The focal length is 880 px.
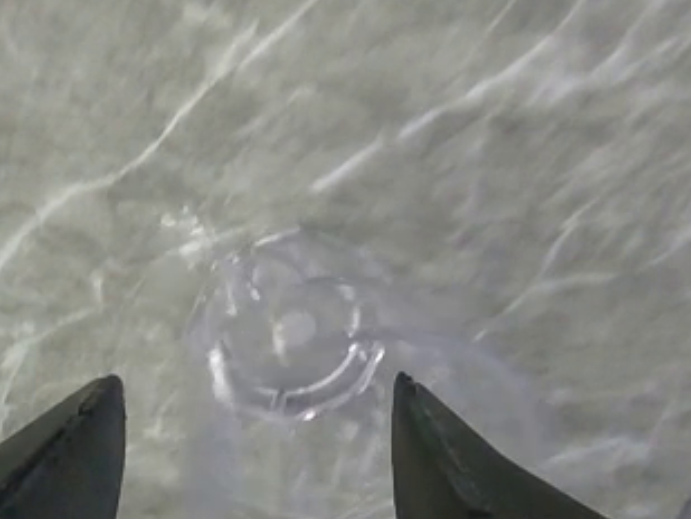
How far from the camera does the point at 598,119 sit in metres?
0.278

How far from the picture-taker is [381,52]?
0.253 metres

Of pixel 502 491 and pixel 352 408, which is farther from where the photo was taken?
pixel 352 408

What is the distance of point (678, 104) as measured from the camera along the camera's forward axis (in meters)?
0.283

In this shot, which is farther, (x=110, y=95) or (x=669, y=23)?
(x=669, y=23)

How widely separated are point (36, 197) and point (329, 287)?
92 mm

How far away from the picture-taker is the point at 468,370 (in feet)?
0.985

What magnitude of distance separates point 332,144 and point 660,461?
0.183 metres

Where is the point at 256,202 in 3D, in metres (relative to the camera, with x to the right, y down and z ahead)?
(-0.027, -0.017, 0.259)

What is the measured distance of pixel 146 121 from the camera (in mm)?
243

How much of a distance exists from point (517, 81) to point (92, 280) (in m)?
0.139

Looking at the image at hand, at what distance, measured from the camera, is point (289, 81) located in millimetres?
249

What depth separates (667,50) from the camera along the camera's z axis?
0.900 ft

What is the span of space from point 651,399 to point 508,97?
131 millimetres

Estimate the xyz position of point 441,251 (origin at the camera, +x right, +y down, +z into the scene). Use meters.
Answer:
(0.030, -0.002, 0.281)

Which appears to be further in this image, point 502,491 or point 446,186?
point 446,186

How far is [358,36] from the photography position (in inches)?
9.81

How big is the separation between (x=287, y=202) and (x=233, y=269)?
26mm

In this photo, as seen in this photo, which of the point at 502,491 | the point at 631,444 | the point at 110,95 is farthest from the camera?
the point at 631,444

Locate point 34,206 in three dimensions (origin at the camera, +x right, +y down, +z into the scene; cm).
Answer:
(-8.8, -1.5, 24.4)

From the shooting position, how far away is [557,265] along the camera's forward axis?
0.294 meters

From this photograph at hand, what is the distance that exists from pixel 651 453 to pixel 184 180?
0.205m

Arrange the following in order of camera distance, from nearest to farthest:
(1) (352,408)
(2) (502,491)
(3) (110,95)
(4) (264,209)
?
(2) (502,491) → (3) (110,95) → (4) (264,209) → (1) (352,408)
